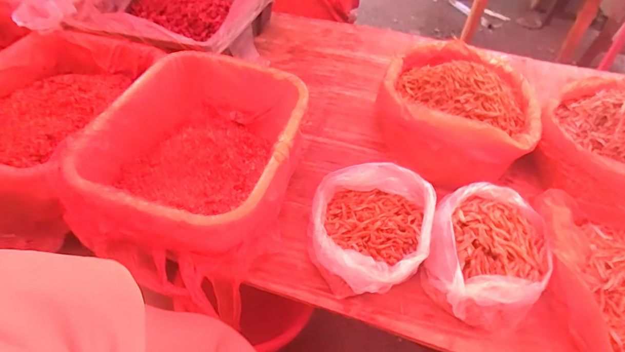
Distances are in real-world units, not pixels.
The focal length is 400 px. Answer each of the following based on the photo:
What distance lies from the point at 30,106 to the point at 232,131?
370 millimetres

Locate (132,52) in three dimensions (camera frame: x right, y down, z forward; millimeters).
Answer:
(-370, -254, 817)

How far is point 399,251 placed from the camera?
630 millimetres

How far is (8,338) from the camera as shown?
7.44 inches

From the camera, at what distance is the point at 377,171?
0.684 metres

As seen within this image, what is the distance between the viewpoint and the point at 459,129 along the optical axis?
687 mm

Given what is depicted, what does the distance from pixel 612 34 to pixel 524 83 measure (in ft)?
4.111

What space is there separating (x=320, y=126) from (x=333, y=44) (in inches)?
13.41

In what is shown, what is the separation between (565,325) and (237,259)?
49.9cm

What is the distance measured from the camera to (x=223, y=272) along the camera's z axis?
62.1 cm

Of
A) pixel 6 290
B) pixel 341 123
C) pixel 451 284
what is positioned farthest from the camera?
pixel 341 123

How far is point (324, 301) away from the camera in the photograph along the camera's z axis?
0.605m

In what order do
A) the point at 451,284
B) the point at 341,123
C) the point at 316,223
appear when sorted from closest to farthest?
1. the point at 451,284
2. the point at 316,223
3. the point at 341,123

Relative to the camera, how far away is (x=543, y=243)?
0.624m

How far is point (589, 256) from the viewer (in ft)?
1.980

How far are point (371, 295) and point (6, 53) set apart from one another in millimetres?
850

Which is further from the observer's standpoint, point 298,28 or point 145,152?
point 298,28

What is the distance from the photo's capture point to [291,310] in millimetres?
743

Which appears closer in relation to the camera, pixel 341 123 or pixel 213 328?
pixel 213 328

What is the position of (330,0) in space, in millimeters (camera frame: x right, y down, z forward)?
(63, -610, 1379)

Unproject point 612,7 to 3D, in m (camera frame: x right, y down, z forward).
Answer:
(1.229, -0.691, 1.628)

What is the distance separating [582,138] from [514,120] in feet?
0.392
